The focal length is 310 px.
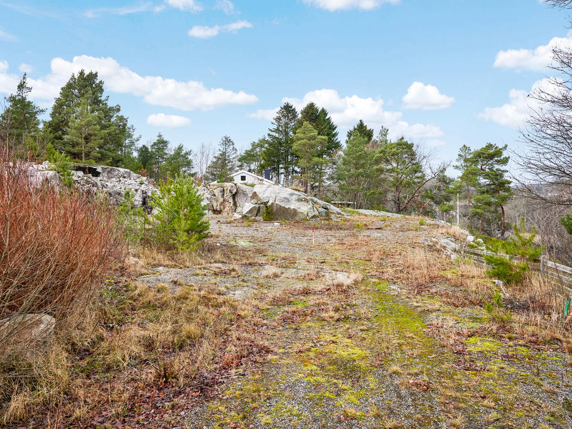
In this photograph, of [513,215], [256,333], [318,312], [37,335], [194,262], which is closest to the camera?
[37,335]

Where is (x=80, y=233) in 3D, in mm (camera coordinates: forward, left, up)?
(4433, 2889, -265)

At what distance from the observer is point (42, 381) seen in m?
3.28

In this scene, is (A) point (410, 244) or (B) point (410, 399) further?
(A) point (410, 244)

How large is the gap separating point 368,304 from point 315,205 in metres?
19.9

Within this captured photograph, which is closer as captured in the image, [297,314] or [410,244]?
[297,314]

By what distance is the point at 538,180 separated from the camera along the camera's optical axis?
8820 mm

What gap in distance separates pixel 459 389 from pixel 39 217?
5141mm

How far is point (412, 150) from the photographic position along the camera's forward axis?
34203mm

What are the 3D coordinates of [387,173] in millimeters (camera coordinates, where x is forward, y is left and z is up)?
(34643, -11205, 4495)

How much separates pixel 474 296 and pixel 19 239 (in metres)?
7.75

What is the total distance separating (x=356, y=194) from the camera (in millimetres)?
38334

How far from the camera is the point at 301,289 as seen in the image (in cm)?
728

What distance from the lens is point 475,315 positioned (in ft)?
19.0

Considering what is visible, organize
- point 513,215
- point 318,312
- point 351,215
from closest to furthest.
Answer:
point 318,312
point 351,215
point 513,215

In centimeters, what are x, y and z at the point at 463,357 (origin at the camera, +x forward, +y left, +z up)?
(429, -243, -195)

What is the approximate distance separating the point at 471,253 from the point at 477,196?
19.1 metres

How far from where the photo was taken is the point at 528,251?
24.6ft

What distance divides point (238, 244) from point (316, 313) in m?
7.66

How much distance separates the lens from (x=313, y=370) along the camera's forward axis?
3984 mm

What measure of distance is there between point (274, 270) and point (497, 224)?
30.7 metres

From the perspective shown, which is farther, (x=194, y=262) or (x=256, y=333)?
(x=194, y=262)

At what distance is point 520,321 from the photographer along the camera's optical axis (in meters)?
5.38
